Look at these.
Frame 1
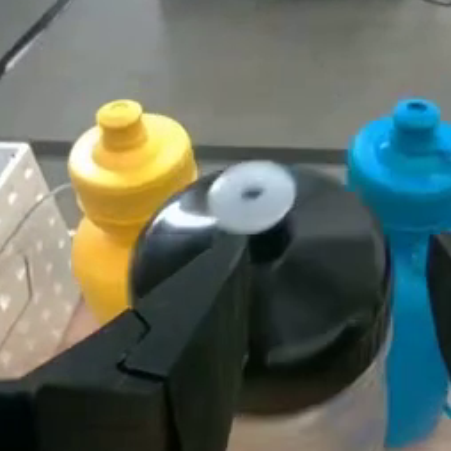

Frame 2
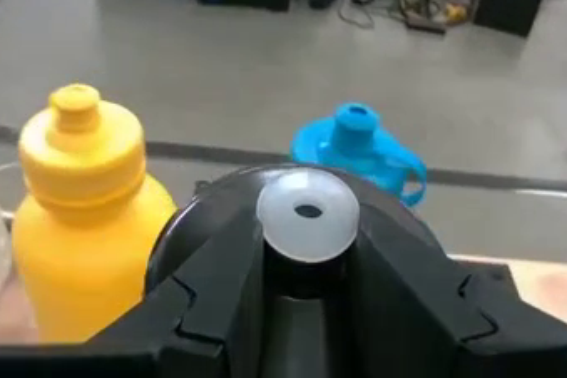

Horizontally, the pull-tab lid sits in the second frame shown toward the left.
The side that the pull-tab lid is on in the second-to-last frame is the left.
